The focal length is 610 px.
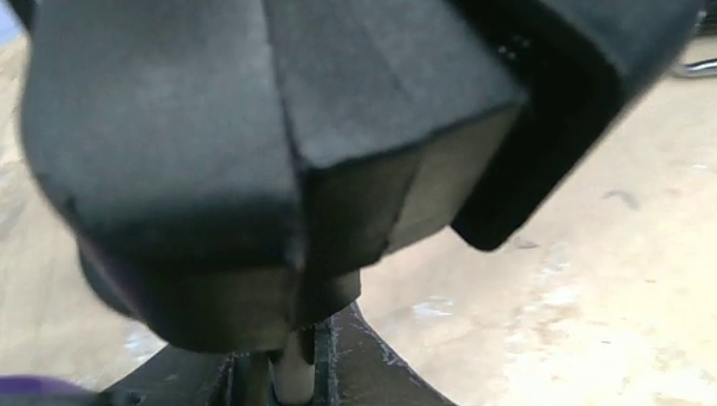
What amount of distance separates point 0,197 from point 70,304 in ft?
0.329

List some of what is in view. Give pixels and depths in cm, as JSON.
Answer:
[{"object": "black clip", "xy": [284, 93], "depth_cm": 4.3}]

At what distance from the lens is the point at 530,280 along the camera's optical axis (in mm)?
349

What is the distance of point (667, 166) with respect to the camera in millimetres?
383

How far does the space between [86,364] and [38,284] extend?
6.2 centimetres

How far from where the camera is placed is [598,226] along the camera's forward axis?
1.194 ft

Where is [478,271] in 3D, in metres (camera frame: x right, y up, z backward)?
(0.068, -0.039, -0.351)

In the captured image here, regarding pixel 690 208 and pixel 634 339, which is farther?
pixel 690 208

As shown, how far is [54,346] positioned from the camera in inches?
13.17

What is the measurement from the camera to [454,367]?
0.325m

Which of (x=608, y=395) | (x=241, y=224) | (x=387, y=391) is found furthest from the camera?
(x=608, y=395)

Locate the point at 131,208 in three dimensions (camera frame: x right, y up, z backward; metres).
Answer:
(-0.015, 0.000, -0.040)

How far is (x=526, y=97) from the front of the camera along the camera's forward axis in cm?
4.8

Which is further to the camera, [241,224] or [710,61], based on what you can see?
[710,61]

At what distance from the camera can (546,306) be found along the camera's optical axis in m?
0.340

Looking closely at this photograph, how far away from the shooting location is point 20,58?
448mm

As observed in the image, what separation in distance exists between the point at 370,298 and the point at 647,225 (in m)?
0.169
